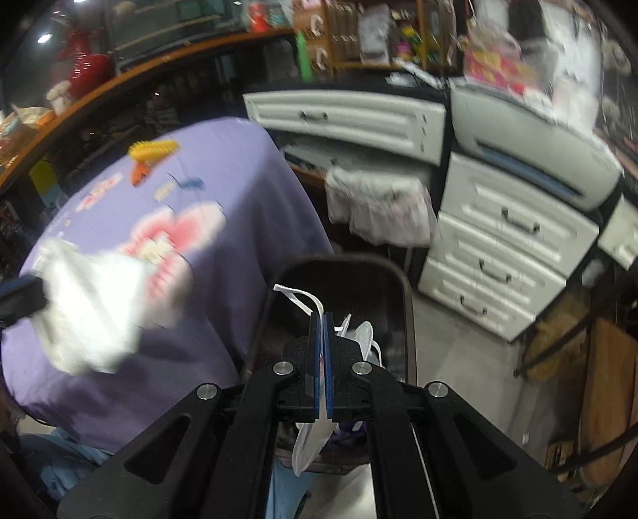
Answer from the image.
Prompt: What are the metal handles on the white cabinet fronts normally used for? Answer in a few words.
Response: Pulling the drawers open

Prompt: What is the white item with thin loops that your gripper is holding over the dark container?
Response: It is a face mask.

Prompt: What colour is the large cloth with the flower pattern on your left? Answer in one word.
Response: Purple

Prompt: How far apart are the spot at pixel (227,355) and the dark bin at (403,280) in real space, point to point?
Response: about 25.4 cm

